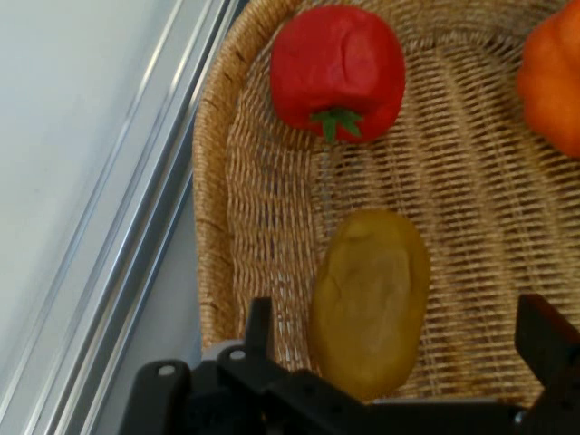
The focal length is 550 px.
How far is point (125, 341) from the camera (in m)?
0.405
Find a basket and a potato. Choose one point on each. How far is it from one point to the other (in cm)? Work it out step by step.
Basket: pixel (232, 226), depth ≈ 29.9 cm
Potato: pixel (371, 301), depth ≈ 24.6 cm
Gap in the image plane ≈ 7.6 cm
Depth gap = 29.9 - 24.6 = 5.3 cm
Total distance = √(gap in the image plane² + depth gap²) = √(7.6² + 5.3²) = 9.3 cm
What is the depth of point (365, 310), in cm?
24.6
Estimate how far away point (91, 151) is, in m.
0.455
